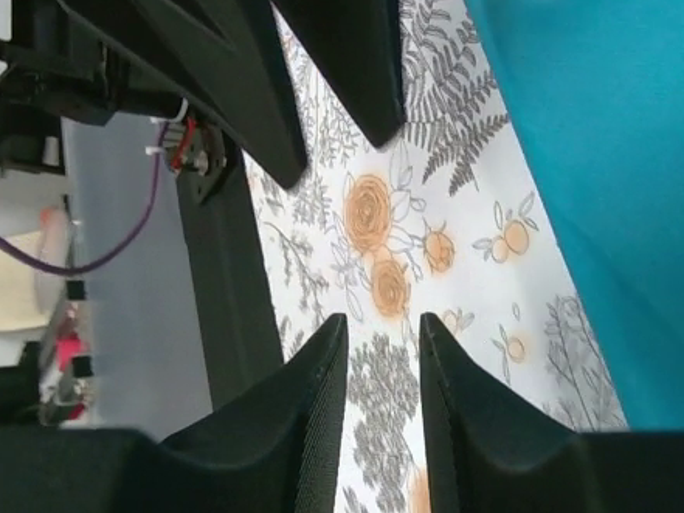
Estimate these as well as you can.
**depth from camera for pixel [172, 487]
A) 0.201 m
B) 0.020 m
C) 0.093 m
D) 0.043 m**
D)

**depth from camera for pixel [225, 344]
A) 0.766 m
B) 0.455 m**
B)

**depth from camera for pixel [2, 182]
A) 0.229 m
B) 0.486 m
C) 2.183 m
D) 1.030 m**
C)

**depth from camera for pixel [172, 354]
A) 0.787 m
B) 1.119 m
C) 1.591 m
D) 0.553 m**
D)

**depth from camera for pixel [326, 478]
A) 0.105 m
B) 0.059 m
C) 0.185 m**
A)

